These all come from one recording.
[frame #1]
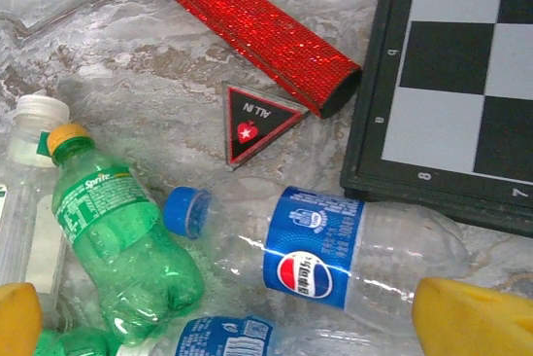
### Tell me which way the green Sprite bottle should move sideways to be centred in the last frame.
Right

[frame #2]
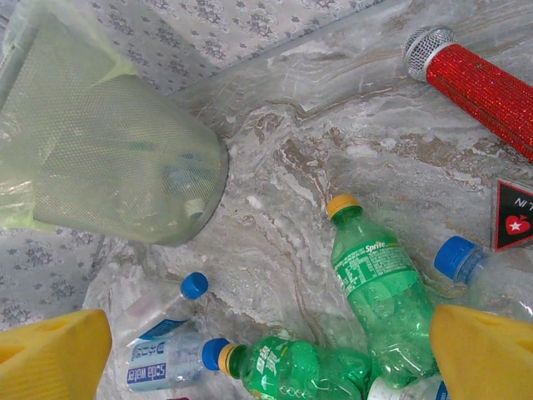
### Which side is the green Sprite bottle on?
Right

